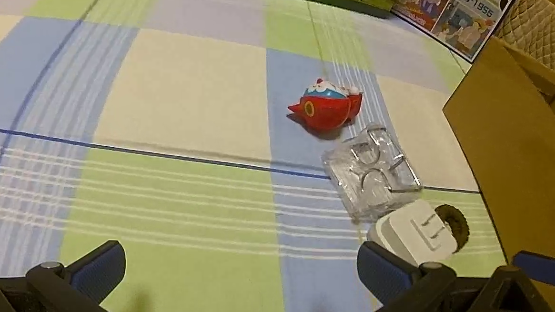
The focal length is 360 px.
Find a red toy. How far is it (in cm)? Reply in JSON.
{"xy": [326, 105], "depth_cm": 29.7}
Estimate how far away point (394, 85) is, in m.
0.42
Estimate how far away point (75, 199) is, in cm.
22.5
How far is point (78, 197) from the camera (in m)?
0.23
